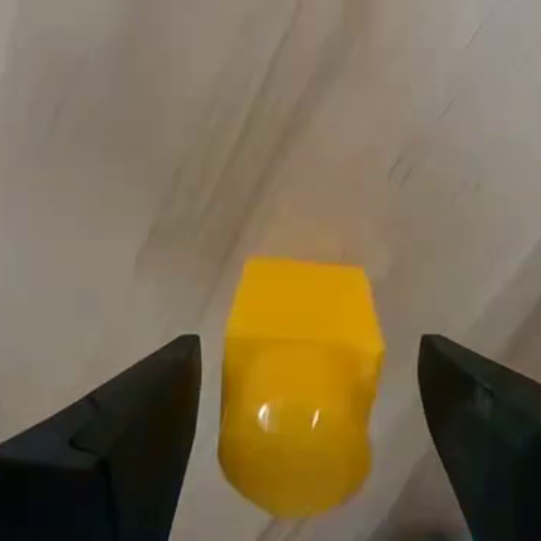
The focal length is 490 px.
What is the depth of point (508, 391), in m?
0.08
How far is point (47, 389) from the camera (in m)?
0.15
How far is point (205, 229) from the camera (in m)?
0.12
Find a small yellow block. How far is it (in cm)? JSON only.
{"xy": [298, 382], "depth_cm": 8.5}
